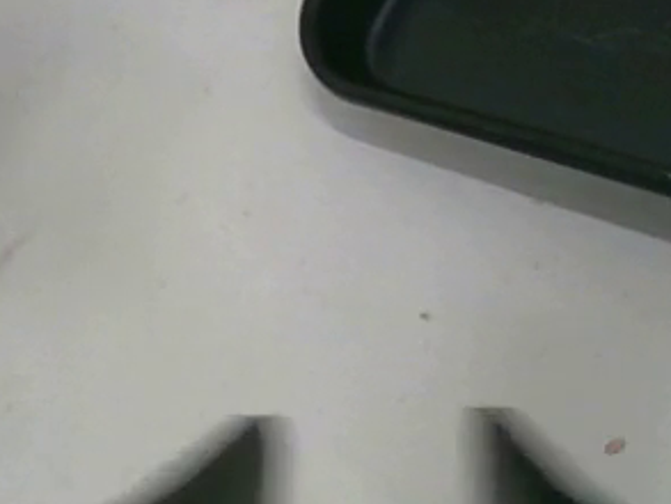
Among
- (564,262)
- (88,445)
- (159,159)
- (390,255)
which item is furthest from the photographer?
(159,159)

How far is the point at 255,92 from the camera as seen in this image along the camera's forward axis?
0.342 meters

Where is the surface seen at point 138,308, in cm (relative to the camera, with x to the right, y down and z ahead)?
(-7.0, 2.0, 32.8)

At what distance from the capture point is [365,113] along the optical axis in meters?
0.315

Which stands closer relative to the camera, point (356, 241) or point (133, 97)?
point (356, 241)

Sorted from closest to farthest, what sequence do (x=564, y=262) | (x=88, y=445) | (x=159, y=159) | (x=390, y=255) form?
1. (x=564, y=262)
2. (x=390, y=255)
3. (x=88, y=445)
4. (x=159, y=159)

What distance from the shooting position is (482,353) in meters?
0.262

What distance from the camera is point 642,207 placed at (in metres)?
0.256

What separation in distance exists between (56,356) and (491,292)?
16.6 centimetres

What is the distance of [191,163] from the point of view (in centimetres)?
34.3

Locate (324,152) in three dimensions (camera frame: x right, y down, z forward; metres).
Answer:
(-0.004, -0.034, 0.317)

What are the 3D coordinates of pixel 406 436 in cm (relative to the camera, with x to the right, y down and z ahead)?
(2.1, 5.4, 26.2)

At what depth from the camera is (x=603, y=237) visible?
0.259 meters

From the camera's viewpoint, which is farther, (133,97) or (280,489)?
(133,97)

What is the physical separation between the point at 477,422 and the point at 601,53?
122 millimetres

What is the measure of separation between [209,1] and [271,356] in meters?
0.158

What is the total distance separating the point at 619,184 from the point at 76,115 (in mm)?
227

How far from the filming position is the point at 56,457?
31.9 cm

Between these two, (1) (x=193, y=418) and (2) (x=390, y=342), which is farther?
(1) (x=193, y=418)

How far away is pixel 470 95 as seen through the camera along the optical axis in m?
0.297

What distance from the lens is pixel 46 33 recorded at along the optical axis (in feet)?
1.352

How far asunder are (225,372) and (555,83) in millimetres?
141
